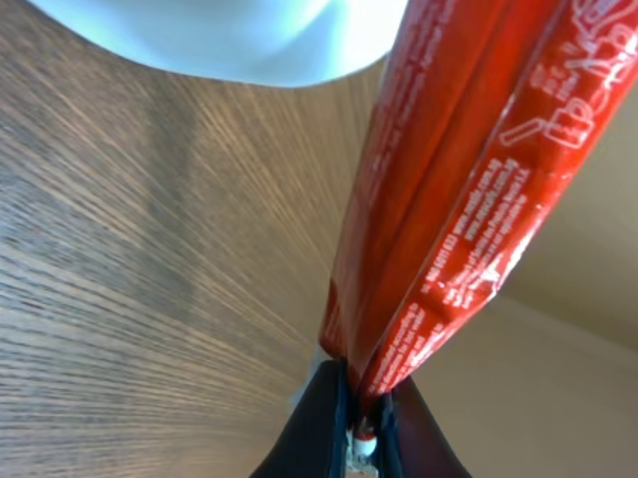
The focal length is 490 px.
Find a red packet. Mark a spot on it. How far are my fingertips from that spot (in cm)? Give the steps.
Where the fingertips would meet: pixel (363, 384), depth ≈ 9.5 cm
Red packet: pixel (541, 11), depth ≈ 5.4 cm
Forward = object depth - fingertip depth = 5.4 - 9.5 = -4.1 cm
Right of the fingertips ≈ 2.0 cm
Down from the fingertips ≈ -5.6 cm
Straight-line distance = √(forward² + right² + down²) = √((-4.1)² + 2.0² + (-5.6)²) = 7.2 cm
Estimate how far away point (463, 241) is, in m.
0.066
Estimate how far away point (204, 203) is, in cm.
17.1
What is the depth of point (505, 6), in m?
0.056
